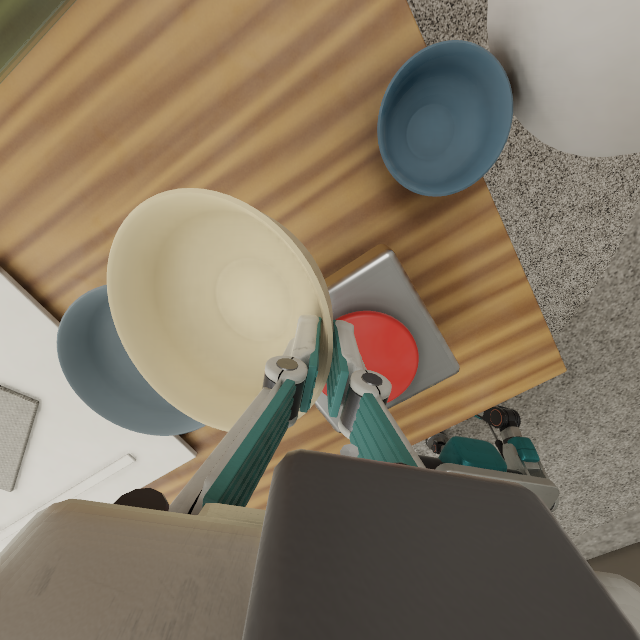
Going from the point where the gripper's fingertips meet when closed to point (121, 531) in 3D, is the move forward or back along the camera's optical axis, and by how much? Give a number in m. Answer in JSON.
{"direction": "back", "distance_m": 0.129}

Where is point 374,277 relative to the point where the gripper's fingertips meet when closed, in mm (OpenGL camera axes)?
(46, 53, -104)

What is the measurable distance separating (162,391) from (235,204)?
0.432 ft

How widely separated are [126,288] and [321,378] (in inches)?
5.17

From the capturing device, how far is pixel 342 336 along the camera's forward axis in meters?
0.16

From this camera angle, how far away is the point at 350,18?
0.26 m

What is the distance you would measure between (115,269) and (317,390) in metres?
0.13

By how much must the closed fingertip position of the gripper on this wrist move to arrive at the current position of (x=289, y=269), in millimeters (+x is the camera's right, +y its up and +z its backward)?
(-20, 46, -18)

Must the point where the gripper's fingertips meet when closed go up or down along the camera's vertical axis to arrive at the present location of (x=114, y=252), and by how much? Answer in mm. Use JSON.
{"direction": "up", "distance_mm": 53}

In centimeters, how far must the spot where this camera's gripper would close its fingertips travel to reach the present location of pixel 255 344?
6.9

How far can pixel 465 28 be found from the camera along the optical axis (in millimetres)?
854

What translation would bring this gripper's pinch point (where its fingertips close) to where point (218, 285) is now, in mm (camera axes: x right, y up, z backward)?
(-72, 40, -44)

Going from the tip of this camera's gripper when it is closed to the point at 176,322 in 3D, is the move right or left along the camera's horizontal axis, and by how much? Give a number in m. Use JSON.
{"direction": "left", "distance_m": 0.102}

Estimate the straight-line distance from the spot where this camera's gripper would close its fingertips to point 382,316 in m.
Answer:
0.11

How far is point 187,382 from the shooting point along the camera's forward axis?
0.21 meters

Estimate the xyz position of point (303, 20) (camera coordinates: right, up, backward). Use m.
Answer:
(-0.014, 0.254, -0.265)

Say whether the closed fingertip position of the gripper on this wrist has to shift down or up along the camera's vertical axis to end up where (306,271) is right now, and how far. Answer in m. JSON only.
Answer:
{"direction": "up", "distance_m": 0.037}

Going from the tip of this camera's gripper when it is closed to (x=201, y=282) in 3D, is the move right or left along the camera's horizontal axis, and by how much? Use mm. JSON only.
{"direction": "left", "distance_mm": 83}

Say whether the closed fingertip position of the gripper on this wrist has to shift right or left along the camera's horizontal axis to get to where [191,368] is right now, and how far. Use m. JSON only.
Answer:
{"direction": "left", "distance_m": 0.091}

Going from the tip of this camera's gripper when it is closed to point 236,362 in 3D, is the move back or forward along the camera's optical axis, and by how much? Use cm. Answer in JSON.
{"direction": "forward", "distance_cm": 5.3}
